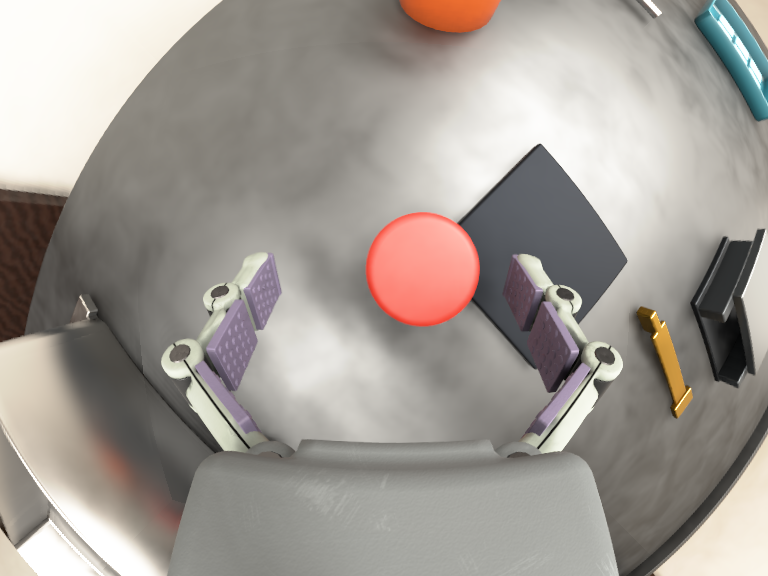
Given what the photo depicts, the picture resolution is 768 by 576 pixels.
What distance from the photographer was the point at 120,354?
177 mm

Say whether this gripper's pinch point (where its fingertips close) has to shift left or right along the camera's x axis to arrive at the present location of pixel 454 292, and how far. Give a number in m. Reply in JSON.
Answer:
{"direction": "right", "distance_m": 0.025}

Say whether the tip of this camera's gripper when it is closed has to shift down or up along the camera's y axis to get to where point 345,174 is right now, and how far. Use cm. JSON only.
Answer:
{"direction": "up", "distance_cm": 5.9}

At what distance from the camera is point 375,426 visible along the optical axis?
0.620ft

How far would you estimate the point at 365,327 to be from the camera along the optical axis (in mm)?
182

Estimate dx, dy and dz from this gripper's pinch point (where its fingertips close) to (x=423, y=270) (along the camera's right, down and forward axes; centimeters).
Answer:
(1.2, 0.0, -1.5)

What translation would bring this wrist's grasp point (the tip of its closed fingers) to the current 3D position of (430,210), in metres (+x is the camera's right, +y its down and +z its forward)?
(0.023, -0.037, 0.035)

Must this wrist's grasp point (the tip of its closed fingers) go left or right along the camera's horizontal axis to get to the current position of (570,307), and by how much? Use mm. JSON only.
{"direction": "right", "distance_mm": 64}

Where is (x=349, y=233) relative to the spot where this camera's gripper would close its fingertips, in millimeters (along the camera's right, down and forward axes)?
(-24, -24, 37)

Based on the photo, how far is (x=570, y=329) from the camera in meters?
0.092

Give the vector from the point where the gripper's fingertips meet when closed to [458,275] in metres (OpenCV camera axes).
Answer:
(0.026, 0.002, -0.015)

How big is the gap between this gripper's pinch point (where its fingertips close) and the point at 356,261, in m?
0.044

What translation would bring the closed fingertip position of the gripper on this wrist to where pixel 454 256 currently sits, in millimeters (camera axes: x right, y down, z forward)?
(25, -6, -15)

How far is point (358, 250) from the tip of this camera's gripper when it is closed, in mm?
44

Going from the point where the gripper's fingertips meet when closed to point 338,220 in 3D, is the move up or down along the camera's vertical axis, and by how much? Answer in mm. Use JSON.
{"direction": "up", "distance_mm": 32}

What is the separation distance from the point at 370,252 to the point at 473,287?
45mm

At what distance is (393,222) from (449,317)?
0.149ft

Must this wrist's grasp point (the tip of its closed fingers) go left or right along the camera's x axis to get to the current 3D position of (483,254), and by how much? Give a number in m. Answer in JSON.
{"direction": "right", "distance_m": 0.051}

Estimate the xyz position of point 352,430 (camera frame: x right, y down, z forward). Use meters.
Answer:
(-0.021, 0.093, 0.190)

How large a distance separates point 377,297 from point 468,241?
1.73 inches
